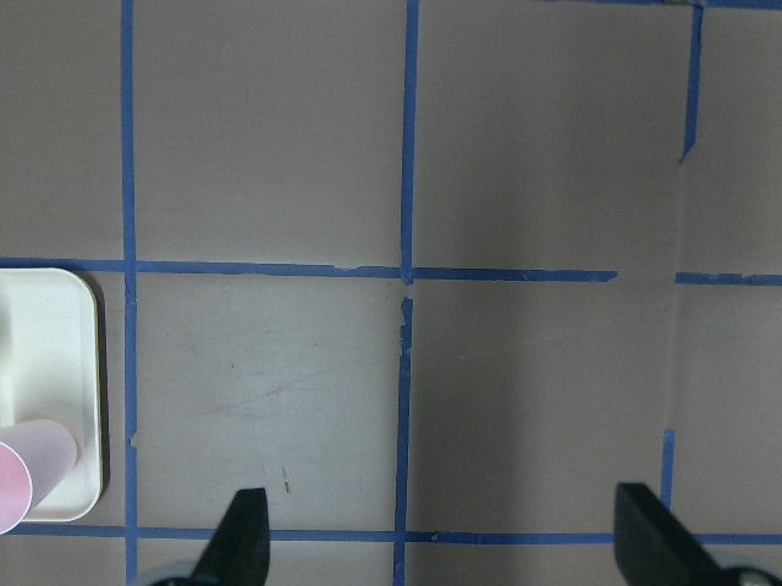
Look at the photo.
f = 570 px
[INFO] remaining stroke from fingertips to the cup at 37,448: 27 centimeters
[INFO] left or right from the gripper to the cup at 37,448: Left
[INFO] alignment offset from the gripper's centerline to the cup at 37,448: 29 centimeters to the left and 9 centimeters down
